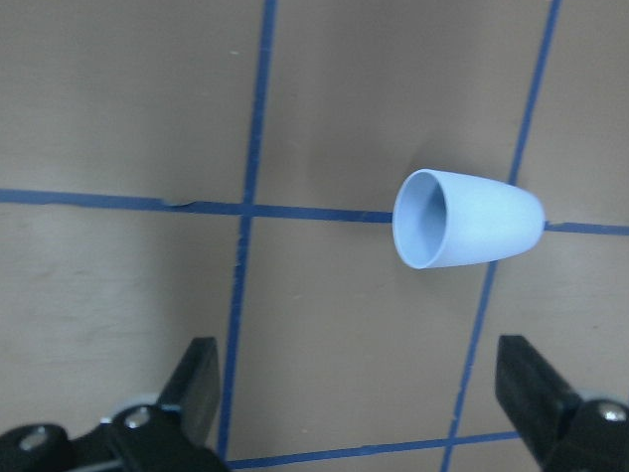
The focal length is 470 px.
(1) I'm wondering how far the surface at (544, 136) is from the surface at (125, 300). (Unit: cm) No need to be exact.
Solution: roughly 39 cm
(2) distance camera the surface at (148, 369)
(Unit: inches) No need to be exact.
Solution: The depth is 15 in.
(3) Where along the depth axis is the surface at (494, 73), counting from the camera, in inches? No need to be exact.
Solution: Depth: 15 in.
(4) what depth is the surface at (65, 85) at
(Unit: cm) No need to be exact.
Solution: Maybe 32 cm.
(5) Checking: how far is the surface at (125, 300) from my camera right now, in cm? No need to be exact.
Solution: Around 36 cm.
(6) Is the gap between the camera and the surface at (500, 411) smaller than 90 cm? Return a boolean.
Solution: True
